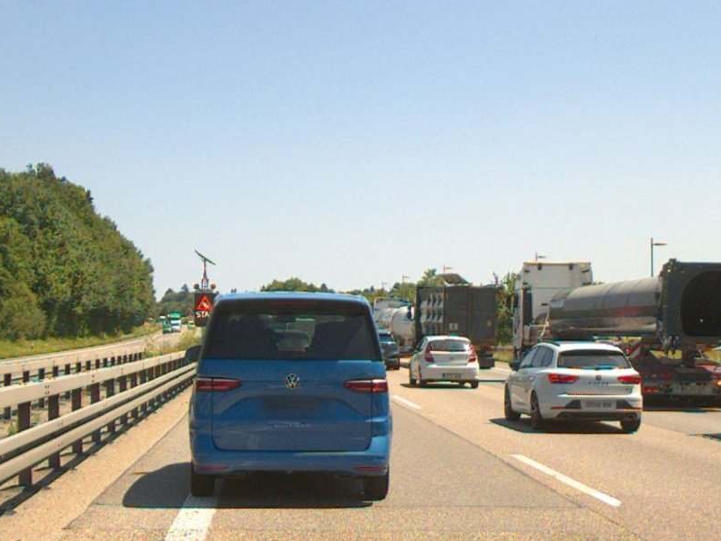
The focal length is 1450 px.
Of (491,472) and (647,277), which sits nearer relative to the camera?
(491,472)

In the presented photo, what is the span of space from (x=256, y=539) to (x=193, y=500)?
2516mm

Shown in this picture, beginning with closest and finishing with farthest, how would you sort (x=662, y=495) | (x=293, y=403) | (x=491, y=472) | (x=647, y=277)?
(x=293, y=403), (x=662, y=495), (x=491, y=472), (x=647, y=277)

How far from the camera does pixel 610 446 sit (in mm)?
20186

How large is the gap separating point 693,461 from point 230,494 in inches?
269

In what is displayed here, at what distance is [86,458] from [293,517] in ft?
20.4

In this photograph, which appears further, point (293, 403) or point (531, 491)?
point (531, 491)

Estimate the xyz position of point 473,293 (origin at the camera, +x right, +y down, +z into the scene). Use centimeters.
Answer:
(519, 98, 6679)

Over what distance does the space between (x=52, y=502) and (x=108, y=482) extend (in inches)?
72.6

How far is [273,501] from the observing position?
43.4 feet

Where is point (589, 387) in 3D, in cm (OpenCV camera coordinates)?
(364, 178, 2324)

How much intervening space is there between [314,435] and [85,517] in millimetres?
2115

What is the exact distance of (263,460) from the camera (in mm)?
12630

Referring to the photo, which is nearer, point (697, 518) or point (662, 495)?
point (697, 518)

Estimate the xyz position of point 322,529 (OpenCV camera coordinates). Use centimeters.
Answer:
(-30, 195, 1141)

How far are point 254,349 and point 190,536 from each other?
2377 millimetres

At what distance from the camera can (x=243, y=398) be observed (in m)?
12.7

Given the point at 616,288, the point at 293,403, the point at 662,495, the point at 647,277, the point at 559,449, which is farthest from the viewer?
the point at 616,288

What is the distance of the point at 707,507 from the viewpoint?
517 inches

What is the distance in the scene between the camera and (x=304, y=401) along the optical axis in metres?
12.8

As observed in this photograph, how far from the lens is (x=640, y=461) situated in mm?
17934

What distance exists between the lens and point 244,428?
12.7 m

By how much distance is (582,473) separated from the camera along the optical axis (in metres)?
16.3
